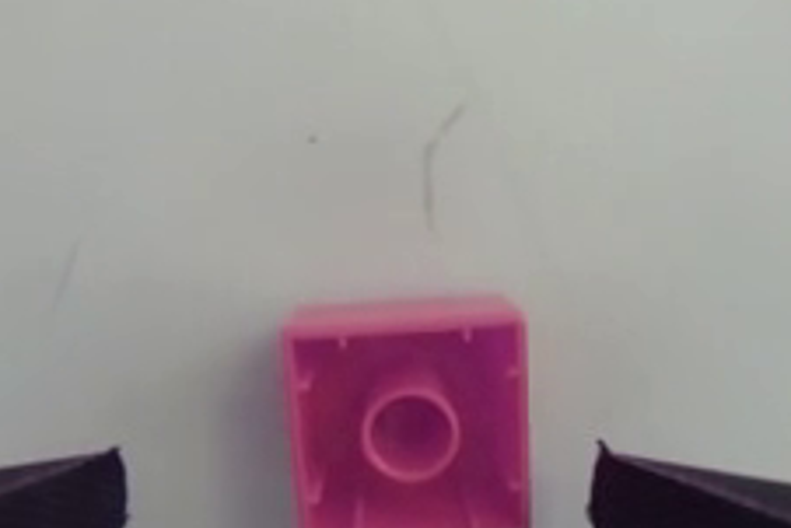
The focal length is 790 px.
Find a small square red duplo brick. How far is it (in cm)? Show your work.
Location: (407, 365)
Edge pixels: (289, 430), (527, 415)
Size in the image = √((527 - 289)² + (430 - 415)²) = 238 px
True size ≈ 3.2 cm
Depth = focal length · true size / size in the image = 790 · 3.2 / 238 = 10.6 cm
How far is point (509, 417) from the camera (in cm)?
10.5
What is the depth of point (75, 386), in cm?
12.7
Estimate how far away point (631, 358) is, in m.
0.12
